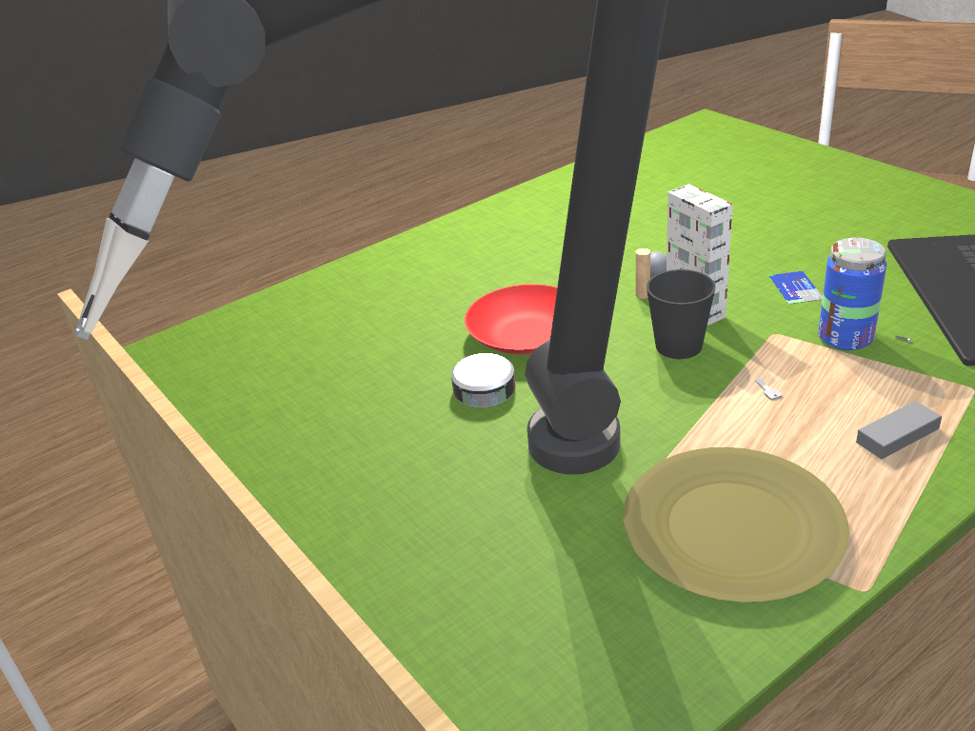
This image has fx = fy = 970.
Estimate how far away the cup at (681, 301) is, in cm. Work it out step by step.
Actual size ≈ 12.4 cm
Opposite edges: (681, 269), (681, 358)
Apparent size = 358 - 269 = 89 px
Distance = focal length × actual size / apparent size = 970 × 12.4 / 89 = 135.1 cm
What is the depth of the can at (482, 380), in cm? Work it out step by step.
Actual size ≈ 8.3 cm
Opposite edges: (451, 380), (514, 380)
Apparent size = 514 - 451 = 63 px
Distance = focal length × actual size / apparent size = 970 × 8.3 / 63 = 127.8 cm
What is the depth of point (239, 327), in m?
1.513
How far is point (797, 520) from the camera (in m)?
1.066
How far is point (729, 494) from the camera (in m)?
1.109
